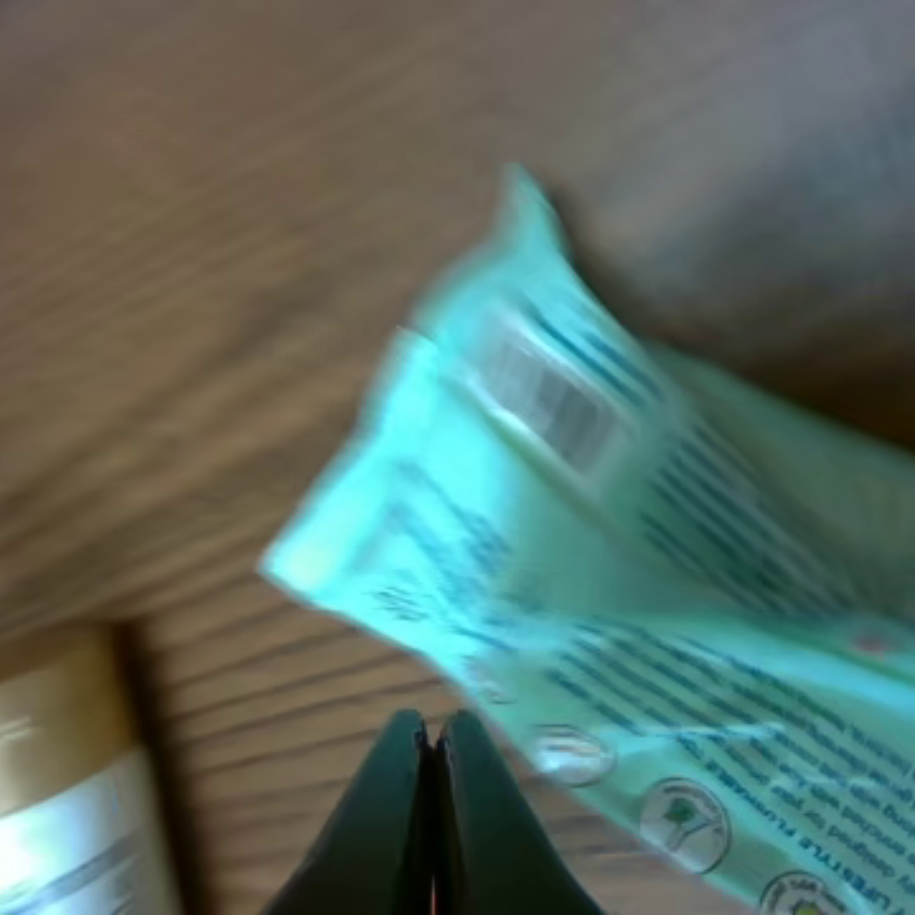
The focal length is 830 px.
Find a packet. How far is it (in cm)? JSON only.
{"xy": [890, 707], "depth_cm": 10.9}
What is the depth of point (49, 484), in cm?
20.1
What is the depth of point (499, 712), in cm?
12.8
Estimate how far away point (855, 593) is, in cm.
11.4
